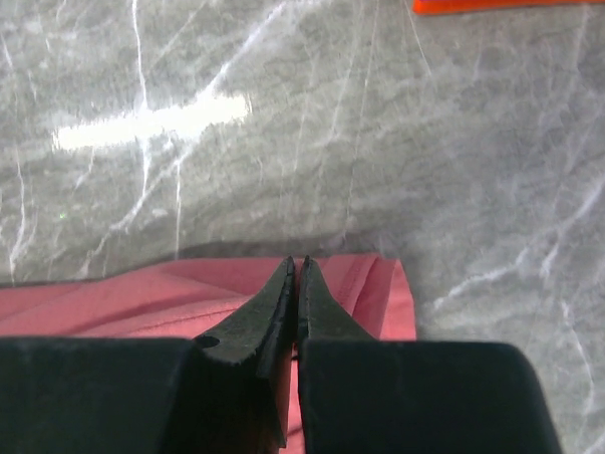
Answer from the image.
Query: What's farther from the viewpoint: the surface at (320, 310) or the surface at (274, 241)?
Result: the surface at (274, 241)
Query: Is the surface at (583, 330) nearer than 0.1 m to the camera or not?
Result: no
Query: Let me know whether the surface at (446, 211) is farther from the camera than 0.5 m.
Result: no
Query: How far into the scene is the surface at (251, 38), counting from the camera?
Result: about 0.201 m
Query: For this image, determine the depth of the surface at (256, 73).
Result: about 0.206 m
